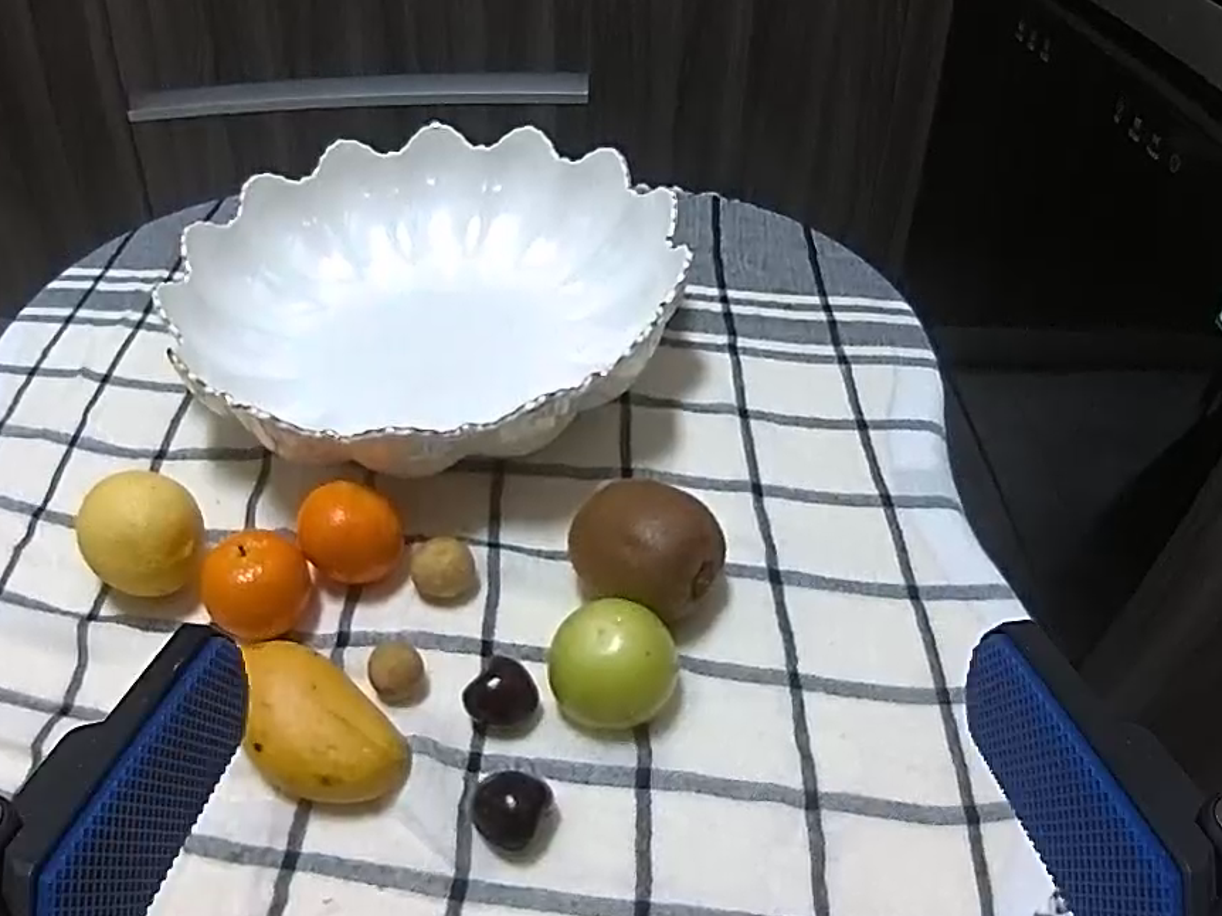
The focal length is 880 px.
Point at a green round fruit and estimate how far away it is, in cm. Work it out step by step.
Position in the image: (611, 668)
Edge pixels: (547, 664), (676, 664)
Size in the image = 676 - 547 = 129 px
True size ≈ 4.6 cm
Depth = focal length * true size / size in the image = 880 * 4.6 / 129 = 31.4 cm
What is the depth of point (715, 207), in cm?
61.9
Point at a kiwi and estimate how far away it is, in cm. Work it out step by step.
Position in the image: (651, 546)
Edge pixels: (575, 517), (718, 573)
Size in the image = sqrt((718 - 575)^2 + (573 - 517)^2) = 154 px
True size ≈ 6.0 cm
Depth = focal length * true size / size in the image = 880 * 6.0 / 154 = 34.3 cm
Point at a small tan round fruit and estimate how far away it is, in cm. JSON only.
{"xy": [438, 565], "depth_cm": 34.7}
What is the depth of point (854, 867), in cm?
26.2
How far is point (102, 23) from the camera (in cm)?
87.5
